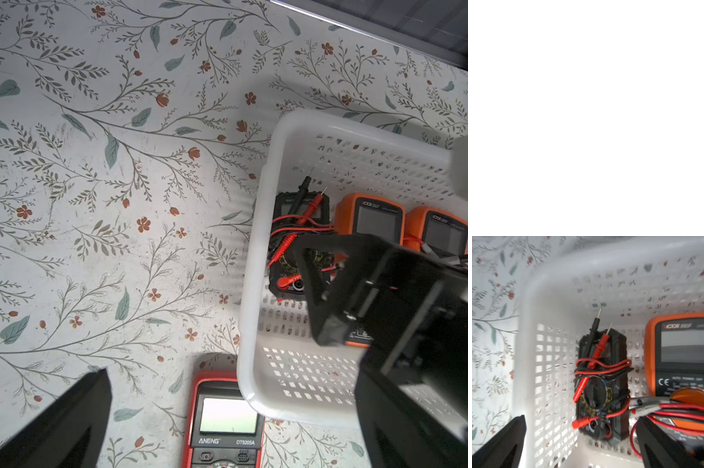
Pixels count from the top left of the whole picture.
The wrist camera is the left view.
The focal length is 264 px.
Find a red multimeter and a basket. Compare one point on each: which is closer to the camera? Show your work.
Red multimeter: at (225, 423), depth ≈ 28.7 cm
Basket: at (265, 183), depth ≈ 23.9 cm
Depths: 23.9 < 28.7
Closer: basket
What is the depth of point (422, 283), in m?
0.141
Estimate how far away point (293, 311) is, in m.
0.341
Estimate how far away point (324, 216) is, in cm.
31.5
